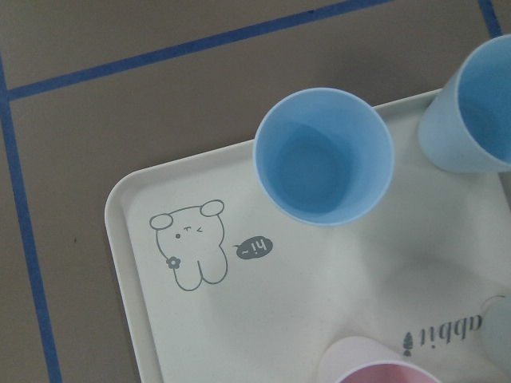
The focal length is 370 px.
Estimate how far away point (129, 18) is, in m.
0.30
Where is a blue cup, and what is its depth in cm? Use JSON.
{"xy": [323, 155], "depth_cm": 27.8}
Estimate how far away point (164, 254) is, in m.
0.29
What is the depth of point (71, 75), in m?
0.30
